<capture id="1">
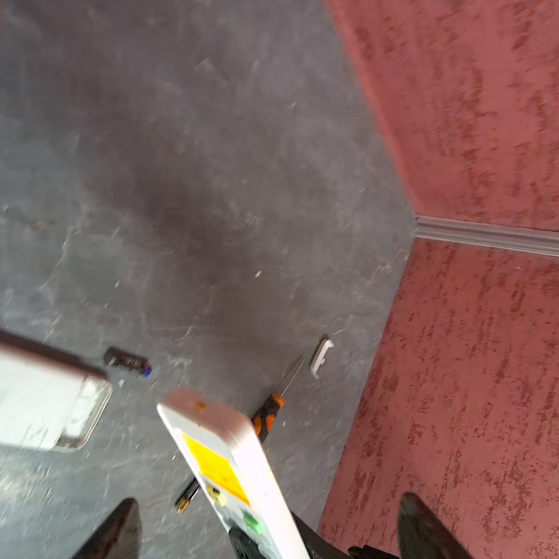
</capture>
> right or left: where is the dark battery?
left
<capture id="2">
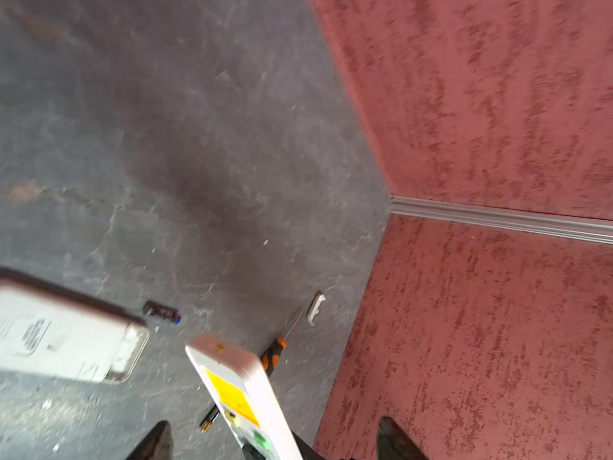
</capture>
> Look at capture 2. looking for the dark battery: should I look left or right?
left
